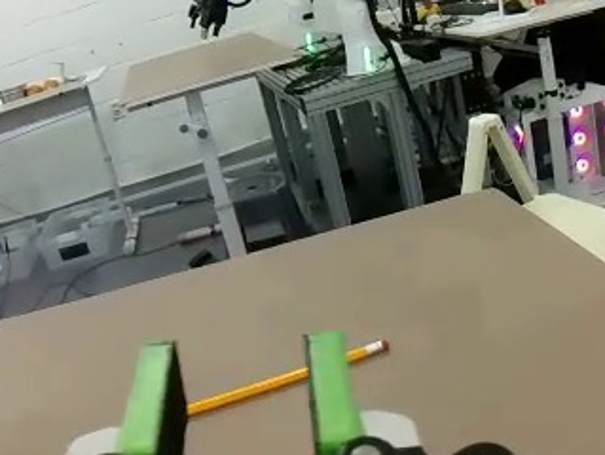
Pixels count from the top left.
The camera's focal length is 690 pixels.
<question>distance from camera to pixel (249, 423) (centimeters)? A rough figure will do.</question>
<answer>The depth is 47cm.</answer>
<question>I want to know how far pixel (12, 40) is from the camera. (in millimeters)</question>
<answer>3774mm, roughly.</answer>
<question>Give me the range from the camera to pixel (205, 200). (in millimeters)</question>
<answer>I'd say 3928mm.</answer>
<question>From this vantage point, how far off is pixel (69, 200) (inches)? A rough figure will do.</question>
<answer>I'd say 163in.</answer>
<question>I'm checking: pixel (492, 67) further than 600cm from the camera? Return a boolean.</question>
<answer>False</answer>
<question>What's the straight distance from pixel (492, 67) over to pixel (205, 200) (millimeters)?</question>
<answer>roughly 1851mm</answer>
